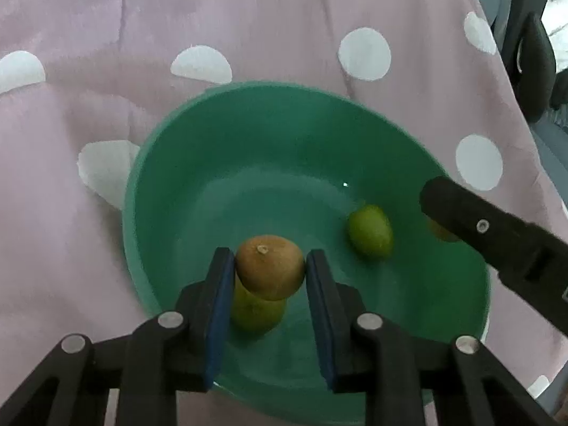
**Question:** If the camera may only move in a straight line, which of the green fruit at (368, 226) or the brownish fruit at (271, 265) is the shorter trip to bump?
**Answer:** the brownish fruit

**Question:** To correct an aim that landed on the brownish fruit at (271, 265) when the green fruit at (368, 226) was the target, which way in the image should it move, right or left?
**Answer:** right

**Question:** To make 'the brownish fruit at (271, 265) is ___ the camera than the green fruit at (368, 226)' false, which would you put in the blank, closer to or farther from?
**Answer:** farther from

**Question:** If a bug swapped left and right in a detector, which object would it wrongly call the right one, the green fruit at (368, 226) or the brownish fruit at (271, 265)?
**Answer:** the brownish fruit

